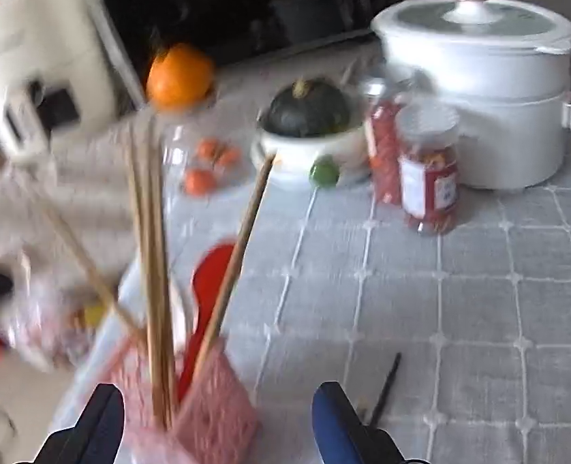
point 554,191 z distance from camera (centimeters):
41.3
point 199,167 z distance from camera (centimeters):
55.7
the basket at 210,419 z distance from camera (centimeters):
23.2
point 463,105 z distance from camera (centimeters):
37.3
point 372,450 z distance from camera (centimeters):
8.5
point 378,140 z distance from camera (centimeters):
41.0
